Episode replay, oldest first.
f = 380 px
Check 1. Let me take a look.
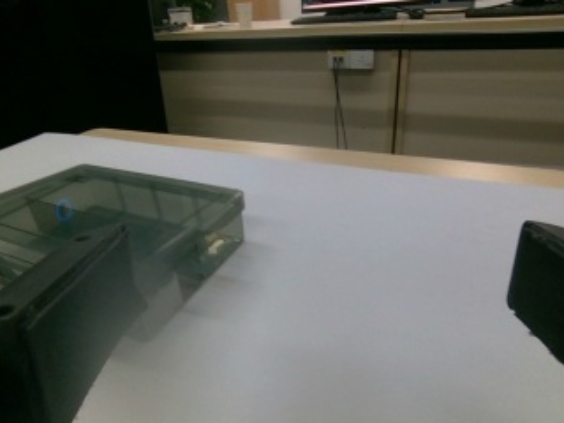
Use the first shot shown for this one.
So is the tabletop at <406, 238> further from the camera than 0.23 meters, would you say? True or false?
true

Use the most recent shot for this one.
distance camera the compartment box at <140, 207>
0.38 meters

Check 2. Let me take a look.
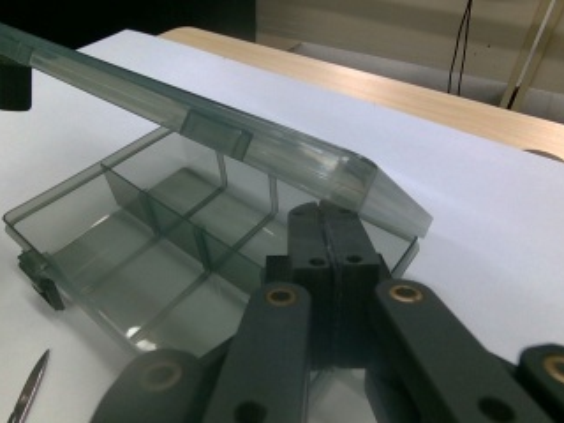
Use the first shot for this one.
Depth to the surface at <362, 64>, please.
1.46 meters

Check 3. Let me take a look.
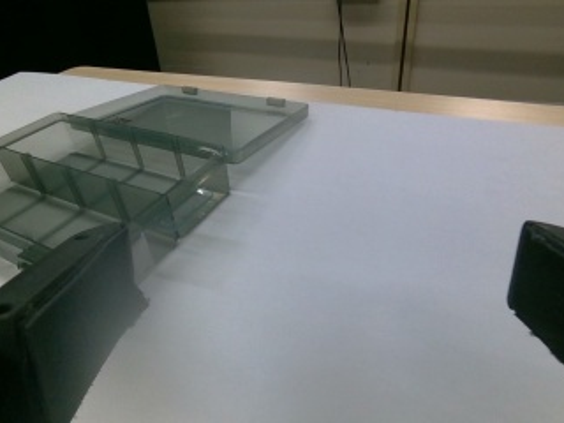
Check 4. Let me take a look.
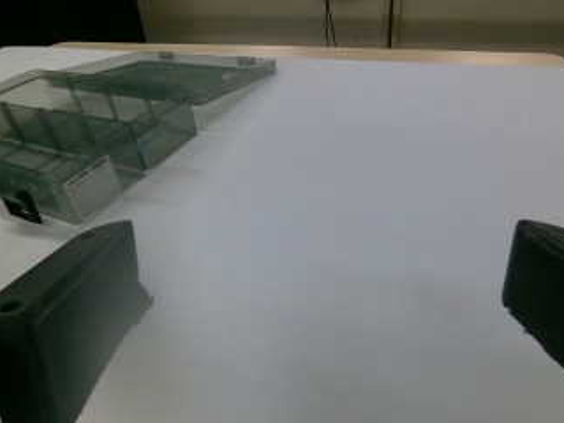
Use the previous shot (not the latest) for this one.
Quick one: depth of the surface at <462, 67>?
1.40 meters

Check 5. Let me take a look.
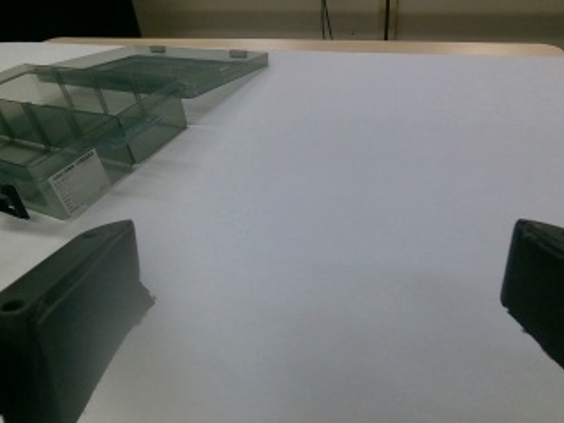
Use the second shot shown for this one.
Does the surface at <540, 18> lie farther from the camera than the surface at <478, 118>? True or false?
true

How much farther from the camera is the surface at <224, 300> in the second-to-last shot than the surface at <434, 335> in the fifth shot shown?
0.03 meters

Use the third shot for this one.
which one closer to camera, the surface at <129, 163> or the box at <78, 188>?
the box at <78, 188>

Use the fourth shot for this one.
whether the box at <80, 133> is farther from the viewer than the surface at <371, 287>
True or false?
true

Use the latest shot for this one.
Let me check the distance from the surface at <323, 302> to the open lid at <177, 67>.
0.35 meters

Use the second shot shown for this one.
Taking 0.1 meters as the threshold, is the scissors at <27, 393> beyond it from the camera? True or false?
true

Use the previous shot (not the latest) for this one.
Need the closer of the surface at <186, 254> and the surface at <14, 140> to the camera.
the surface at <186, 254>

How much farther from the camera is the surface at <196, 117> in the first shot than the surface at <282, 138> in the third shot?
1.45 meters

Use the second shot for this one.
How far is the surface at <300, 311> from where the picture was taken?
0.07 meters

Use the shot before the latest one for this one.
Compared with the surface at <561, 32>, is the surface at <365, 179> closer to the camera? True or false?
true

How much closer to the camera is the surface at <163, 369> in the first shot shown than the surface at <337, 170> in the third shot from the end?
0.09 meters

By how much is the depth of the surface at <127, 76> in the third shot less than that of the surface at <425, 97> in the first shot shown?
0.84 meters

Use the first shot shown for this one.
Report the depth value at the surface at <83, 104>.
1.13 meters

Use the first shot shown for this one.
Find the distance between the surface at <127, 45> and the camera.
1.24 meters

